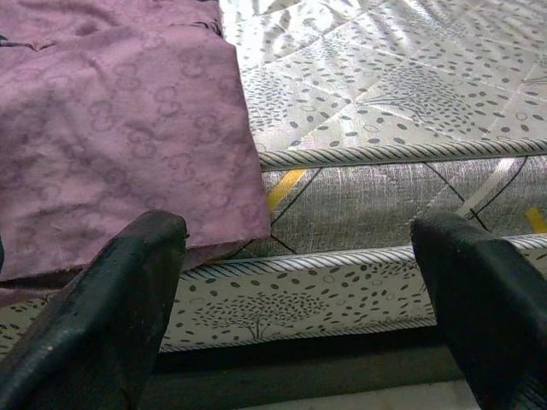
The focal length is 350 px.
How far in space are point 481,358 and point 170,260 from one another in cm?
7.1

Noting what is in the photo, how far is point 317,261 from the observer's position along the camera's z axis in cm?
24.0

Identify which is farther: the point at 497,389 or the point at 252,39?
the point at 252,39

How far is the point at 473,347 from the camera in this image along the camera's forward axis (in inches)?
2.86

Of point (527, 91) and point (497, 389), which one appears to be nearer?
point (497, 389)

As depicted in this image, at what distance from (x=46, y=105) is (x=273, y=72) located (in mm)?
194

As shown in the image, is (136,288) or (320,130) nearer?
(136,288)

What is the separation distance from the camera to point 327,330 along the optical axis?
0.344m

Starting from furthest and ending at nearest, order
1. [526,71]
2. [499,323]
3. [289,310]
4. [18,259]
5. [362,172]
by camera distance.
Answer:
[526,71]
[289,310]
[362,172]
[18,259]
[499,323]

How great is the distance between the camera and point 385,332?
36.6 cm

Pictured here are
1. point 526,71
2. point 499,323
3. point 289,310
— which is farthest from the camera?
point 526,71

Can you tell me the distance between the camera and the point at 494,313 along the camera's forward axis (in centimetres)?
6.5

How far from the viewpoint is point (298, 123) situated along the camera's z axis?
259 mm

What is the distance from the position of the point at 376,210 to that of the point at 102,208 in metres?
0.167

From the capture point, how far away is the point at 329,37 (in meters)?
0.380

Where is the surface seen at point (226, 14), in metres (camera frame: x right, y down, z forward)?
(-0.055, -0.226, 0.416)

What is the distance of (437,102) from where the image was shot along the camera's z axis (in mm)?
287

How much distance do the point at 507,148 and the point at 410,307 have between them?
0.159 meters

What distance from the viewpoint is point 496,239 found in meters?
0.072

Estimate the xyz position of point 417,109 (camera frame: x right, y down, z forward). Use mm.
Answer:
(116, -74, 279)

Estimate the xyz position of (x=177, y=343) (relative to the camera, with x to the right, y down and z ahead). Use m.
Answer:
(-0.089, 0.132, 0.323)

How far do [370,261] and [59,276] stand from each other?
19.1cm

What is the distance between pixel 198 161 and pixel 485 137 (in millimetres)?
210
